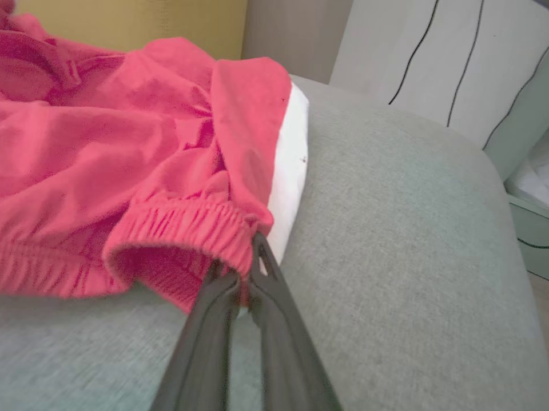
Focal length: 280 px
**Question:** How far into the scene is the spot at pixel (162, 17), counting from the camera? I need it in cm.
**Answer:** 50.8 cm or so.

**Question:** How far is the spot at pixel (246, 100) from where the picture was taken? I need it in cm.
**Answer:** Its depth is about 20.1 cm.

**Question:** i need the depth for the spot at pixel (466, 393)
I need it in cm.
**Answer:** Looks like 14.2 cm.

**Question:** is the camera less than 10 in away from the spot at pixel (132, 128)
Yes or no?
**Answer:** Yes.

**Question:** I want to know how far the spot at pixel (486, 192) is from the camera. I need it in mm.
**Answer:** The spot at pixel (486, 192) sits about 313 mm away.

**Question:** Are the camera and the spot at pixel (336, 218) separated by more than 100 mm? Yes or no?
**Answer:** Yes.

